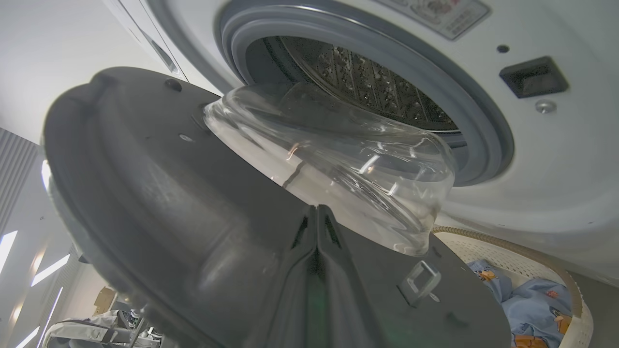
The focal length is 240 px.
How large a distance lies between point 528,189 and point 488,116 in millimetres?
127

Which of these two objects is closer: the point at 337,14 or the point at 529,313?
the point at 337,14

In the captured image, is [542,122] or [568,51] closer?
[568,51]

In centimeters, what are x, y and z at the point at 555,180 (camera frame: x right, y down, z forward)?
(18.1, 0.5, 17.2)

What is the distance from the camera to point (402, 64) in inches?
5.23

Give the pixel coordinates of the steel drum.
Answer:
(377, 81)

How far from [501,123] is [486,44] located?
6.9 cm

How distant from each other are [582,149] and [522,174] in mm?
78

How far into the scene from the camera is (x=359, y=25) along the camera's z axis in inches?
4.84

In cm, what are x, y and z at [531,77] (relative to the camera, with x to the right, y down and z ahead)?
(9.3, -4.1, 9.9)

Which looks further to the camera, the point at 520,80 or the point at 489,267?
the point at 489,267

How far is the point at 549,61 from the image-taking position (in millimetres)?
86

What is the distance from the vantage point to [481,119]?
146mm

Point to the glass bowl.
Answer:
[329, 155]

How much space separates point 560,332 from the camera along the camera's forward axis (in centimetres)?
28.1

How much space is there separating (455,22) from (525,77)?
40mm

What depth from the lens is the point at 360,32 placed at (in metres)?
0.127

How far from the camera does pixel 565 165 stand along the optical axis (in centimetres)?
14.8

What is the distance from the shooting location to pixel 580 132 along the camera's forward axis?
0.371 ft
